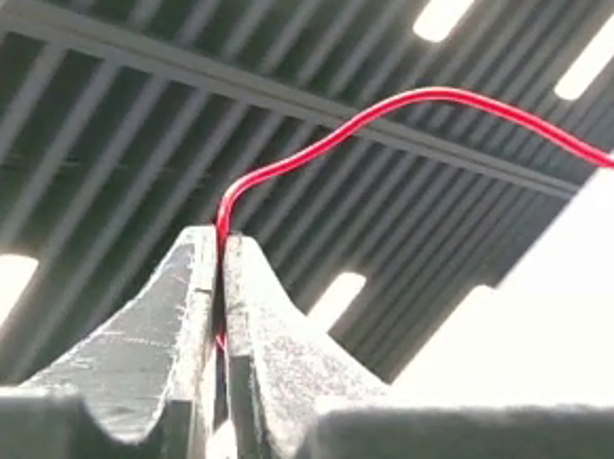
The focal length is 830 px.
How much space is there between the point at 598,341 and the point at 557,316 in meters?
0.04

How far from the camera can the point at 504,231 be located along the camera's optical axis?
3428 mm

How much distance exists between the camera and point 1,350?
212.8 cm

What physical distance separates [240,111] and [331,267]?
91.3cm

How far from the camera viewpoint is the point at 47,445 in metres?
0.03

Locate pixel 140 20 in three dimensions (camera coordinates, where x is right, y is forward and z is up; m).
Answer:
(-0.347, 1.686, 0.438)

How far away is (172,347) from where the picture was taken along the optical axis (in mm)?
91

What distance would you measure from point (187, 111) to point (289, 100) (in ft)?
0.93

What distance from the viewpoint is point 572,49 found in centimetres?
291.4

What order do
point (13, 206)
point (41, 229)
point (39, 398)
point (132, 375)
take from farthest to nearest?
point (41, 229) > point (13, 206) > point (132, 375) > point (39, 398)

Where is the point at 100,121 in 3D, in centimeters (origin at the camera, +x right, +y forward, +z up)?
(-47.5, 186.7, 24.8)

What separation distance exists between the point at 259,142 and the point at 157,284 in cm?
213.5

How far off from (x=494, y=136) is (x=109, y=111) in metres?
1.55

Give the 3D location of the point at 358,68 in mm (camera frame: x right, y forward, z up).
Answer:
(141, 2284, 445)

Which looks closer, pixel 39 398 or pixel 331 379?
pixel 39 398

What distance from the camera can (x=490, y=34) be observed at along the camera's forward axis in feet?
8.48

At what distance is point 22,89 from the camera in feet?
5.25

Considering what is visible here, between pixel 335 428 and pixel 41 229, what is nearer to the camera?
pixel 335 428

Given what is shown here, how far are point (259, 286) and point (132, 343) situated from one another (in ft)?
0.08

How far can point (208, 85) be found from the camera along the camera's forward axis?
1.90m

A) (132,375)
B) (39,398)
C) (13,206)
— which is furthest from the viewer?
(13,206)

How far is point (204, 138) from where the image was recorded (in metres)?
2.10

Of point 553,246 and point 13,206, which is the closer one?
point 553,246
